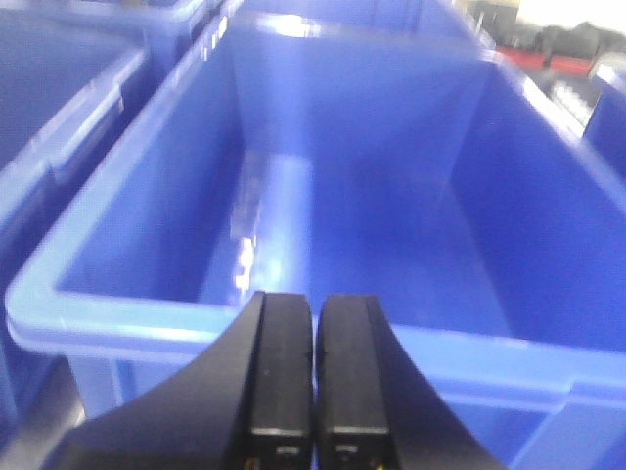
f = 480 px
How far away from the viewer does the spot at pixel (608,384) sit? Use a full sentence.
The spot at pixel (608,384) is at a depth of 20.7 cm.
Looking at this photo, what's the depth of the spot at pixel (235,110)? Use a full sentence.
Seen from the camera, the spot at pixel (235,110) lies at a depth of 61.3 cm.
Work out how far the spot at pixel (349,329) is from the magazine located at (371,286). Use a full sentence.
The camera can't see the magazine from here.
How far is the blue bin located at (292,186) from where the picture was taken? Use a full sentence.
The scene depth at the blue bin located at (292,186) is 60.6 cm.
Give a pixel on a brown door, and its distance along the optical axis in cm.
The camera can't see the brown door from here.
